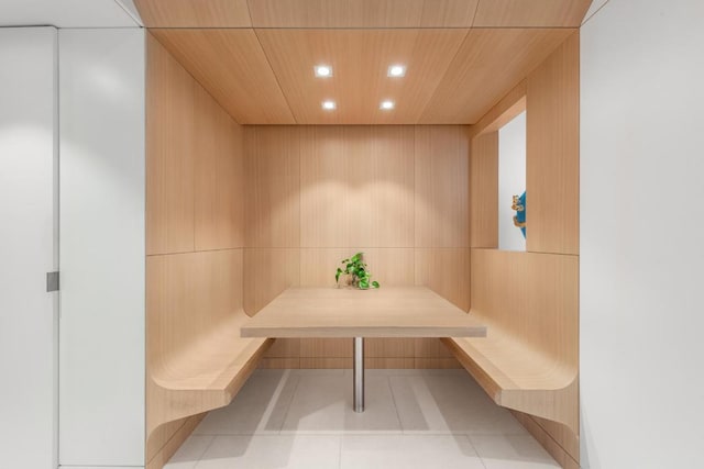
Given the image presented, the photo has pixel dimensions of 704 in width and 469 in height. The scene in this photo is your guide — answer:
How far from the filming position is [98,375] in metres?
2.16

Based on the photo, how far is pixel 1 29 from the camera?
2.15m

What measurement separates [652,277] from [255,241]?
3.24 metres

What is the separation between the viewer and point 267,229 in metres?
4.05

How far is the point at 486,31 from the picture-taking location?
2205 mm

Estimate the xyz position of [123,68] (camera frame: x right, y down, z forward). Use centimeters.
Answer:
(-123, -90, 219)

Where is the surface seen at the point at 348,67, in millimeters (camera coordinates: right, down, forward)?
(-25, -1105, 2674)

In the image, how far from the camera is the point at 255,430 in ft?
9.06

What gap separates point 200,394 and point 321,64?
2.11 metres

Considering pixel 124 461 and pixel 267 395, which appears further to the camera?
pixel 267 395

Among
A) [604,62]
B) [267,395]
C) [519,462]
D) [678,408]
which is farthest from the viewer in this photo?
[267,395]

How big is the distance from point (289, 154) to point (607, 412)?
325 centimetres

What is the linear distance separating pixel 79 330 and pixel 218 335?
1.14 meters

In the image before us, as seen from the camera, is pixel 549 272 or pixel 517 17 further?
pixel 549 272

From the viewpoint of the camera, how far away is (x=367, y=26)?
2186 mm

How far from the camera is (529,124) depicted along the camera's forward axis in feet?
9.18

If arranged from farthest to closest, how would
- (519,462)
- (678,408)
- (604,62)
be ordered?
(519,462) → (604,62) → (678,408)

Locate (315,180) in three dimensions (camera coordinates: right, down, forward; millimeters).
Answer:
(-367, -537, 4027)

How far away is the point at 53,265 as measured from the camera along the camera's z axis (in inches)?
84.7

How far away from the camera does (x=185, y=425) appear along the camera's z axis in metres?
2.62

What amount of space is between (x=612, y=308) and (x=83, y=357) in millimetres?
2707

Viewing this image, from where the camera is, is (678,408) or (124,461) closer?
(678,408)

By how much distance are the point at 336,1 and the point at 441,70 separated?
96 cm
